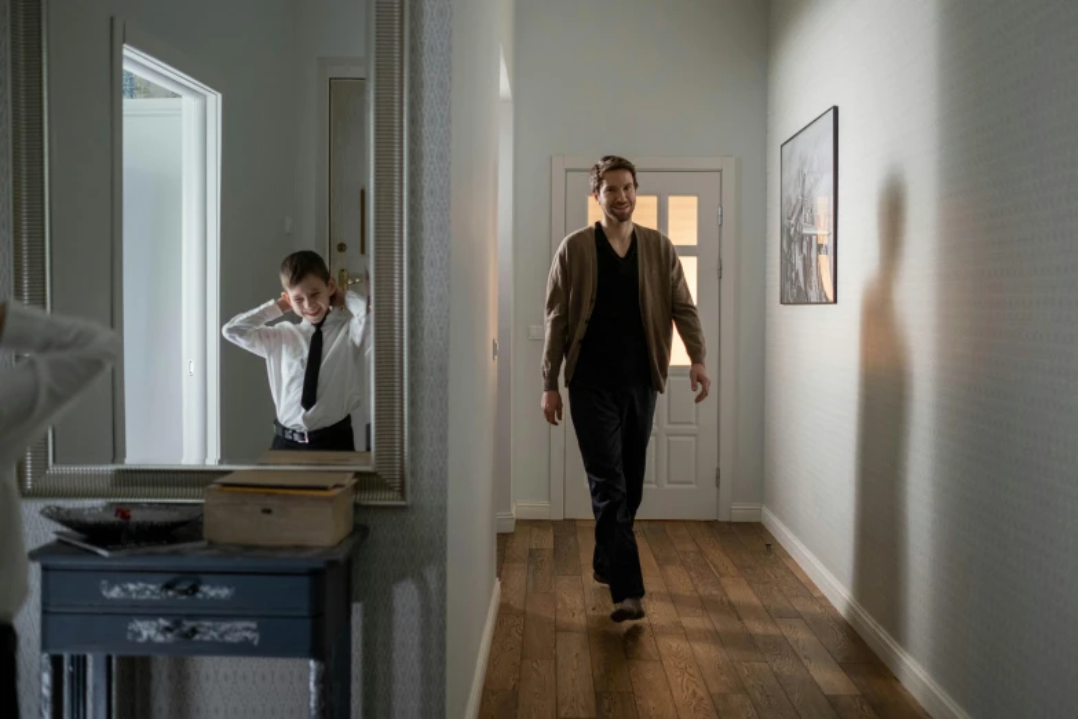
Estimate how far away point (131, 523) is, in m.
1.939
